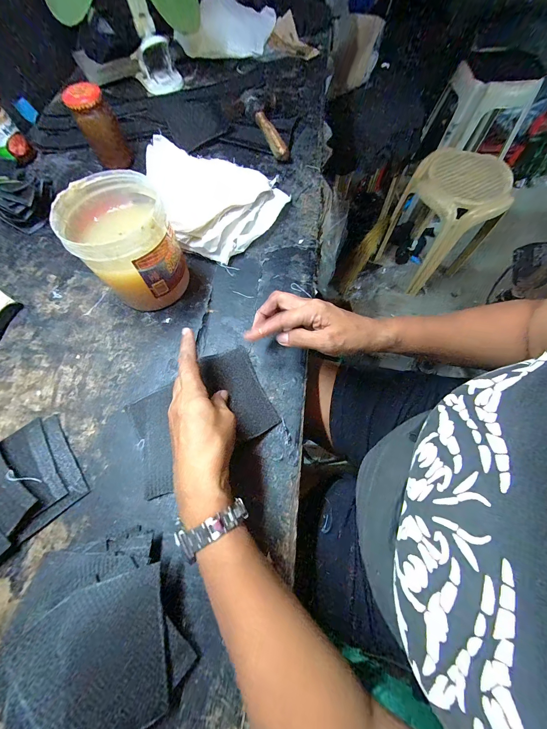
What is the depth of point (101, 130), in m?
0.454
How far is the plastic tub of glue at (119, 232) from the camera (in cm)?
36.9
